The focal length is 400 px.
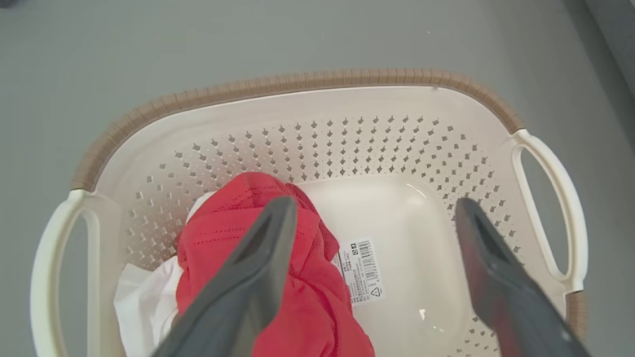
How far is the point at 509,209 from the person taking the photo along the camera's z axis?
11.65 inches

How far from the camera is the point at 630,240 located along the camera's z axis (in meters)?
0.400

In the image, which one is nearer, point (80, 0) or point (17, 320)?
point (17, 320)

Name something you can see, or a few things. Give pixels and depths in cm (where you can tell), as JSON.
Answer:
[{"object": "basket", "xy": [303, 80], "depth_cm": 28.6}, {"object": "red clothing", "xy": [288, 293]}]

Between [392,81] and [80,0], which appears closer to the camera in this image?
[392,81]

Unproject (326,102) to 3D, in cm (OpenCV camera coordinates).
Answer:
(0.8, -5.8, 30.5)

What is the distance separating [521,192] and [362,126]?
0.138 metres

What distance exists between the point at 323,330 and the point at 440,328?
0.489ft

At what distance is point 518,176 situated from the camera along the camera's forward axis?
285mm

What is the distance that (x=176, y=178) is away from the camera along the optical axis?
310 mm

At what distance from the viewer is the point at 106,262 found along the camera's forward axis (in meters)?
0.247

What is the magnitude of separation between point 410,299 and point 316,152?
16.8cm

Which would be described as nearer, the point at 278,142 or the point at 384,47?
the point at 278,142

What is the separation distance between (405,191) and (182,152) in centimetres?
22.1

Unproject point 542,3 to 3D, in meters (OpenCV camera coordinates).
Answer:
(0.310, -0.243, 0.516)

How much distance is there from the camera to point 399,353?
1.157ft

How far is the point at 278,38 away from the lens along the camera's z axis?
477 millimetres

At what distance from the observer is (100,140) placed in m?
0.260
